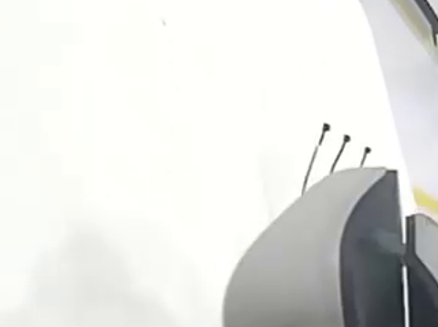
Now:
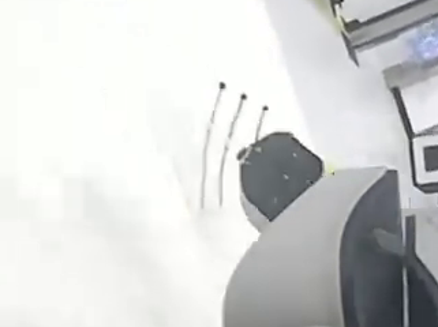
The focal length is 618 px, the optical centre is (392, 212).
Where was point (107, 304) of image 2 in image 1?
out of view
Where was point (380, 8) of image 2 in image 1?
out of view
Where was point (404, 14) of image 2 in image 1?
out of view
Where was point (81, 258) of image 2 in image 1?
[173, 314]
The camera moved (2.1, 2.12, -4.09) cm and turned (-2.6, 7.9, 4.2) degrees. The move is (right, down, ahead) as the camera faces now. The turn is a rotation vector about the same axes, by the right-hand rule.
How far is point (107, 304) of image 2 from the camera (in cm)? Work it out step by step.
Match in image 1: out of view, so can't triangulate
Depth by eye ≈ 33.0 cm
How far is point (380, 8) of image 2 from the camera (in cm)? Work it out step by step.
Match in image 1: out of view, so can't triangulate
Depth by eye ≈ 424.1 cm
